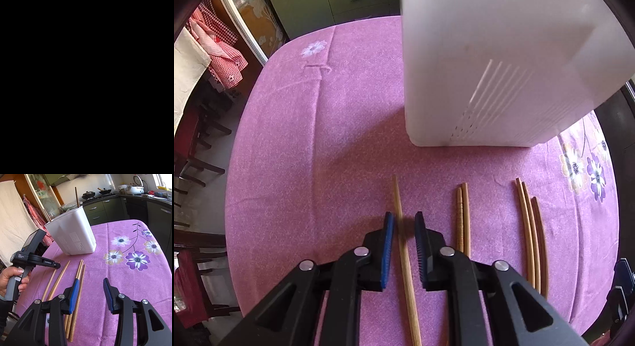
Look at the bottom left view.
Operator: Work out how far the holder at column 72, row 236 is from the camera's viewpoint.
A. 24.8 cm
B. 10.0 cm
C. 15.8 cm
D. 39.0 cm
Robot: A
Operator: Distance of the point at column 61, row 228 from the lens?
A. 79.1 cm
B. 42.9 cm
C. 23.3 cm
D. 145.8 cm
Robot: C
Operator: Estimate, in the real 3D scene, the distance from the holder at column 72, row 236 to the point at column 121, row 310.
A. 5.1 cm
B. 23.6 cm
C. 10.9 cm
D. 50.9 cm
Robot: B
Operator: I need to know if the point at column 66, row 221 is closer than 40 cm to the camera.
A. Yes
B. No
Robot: A
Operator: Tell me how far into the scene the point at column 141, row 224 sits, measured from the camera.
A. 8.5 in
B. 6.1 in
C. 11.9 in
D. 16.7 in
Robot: C
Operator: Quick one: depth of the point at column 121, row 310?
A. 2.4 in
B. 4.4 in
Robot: A
